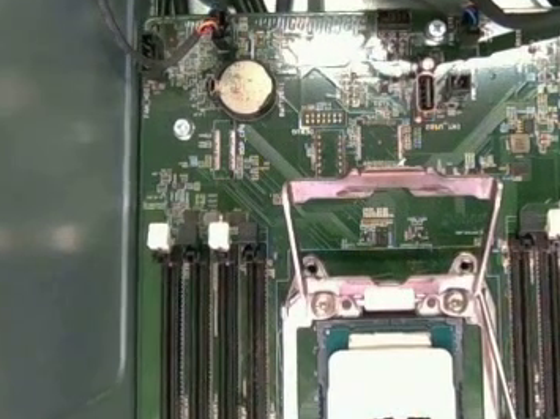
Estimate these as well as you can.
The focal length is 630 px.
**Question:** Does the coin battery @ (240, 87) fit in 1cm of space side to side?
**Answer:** no

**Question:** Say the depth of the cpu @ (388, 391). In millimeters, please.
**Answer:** Around 214mm.

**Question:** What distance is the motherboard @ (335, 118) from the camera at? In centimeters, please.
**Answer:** Approximately 23.3cm.

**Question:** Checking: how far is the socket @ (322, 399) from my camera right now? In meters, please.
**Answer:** 0.220m or so.

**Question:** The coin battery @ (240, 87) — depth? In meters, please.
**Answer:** I'd estimate 0.228m.

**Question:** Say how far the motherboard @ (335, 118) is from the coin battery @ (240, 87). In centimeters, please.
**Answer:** Estimated: 3.6cm.

